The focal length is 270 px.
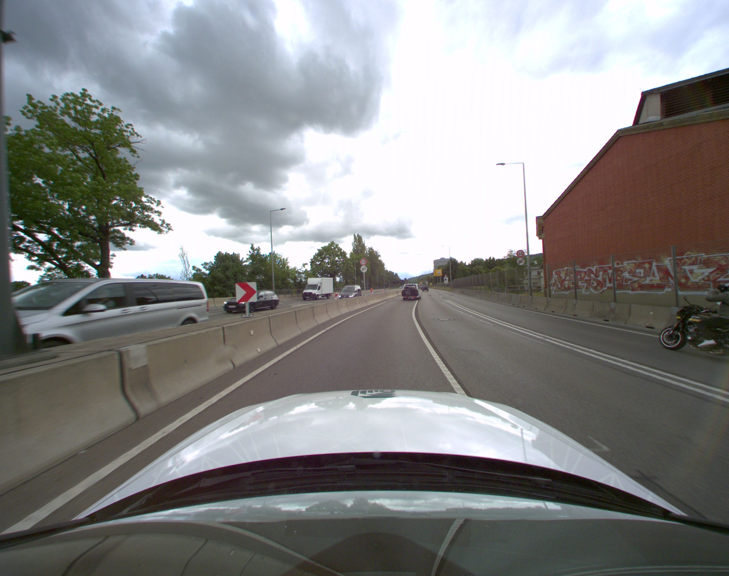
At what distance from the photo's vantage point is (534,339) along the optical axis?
7.99 meters

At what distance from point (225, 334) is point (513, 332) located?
28.5 feet

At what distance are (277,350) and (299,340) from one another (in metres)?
1.23

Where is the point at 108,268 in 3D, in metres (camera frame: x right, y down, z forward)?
(-20.47, -1.39, 21.34)

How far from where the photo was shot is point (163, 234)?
21.2 metres

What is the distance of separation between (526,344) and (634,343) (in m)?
2.92

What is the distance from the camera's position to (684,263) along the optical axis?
35.6 ft

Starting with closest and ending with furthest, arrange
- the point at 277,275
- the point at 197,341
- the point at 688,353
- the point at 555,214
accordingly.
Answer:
1. the point at 197,341
2. the point at 688,353
3. the point at 555,214
4. the point at 277,275

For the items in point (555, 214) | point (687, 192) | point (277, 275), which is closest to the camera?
point (687, 192)

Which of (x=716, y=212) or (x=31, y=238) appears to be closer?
(x=716, y=212)

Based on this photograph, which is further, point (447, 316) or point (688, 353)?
point (447, 316)

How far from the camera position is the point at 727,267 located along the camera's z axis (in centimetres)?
952

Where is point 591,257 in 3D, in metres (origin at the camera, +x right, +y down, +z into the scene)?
(12.57, -1.64, 15.44)

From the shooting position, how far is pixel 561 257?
18026 millimetres

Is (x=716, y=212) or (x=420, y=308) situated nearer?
(x=716, y=212)

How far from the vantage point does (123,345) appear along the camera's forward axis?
3407mm

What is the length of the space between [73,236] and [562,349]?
30.8 meters

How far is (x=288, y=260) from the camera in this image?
44.4 m

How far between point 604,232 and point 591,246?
1.11 m

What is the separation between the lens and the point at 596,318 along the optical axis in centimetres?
1260

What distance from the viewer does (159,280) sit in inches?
296

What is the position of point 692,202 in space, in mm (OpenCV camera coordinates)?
(12361, -3175, 10459)

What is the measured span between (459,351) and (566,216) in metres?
16.1
